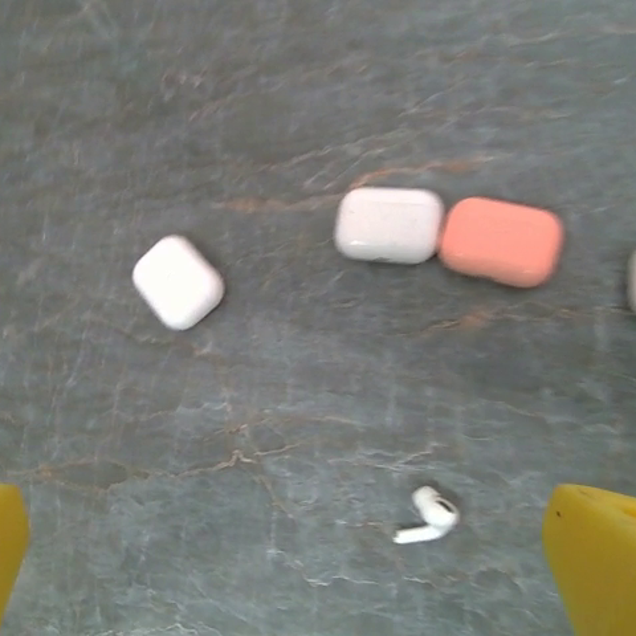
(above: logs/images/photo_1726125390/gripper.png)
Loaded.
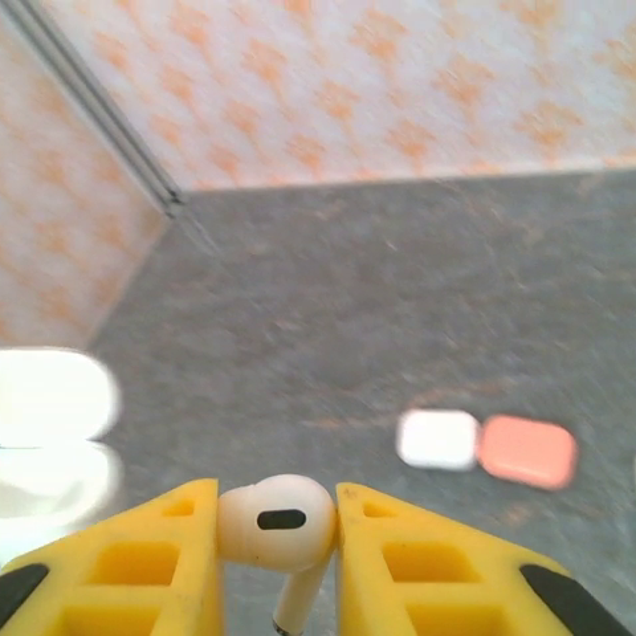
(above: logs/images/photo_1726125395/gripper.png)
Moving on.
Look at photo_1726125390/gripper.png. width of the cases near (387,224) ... 5.9 cm
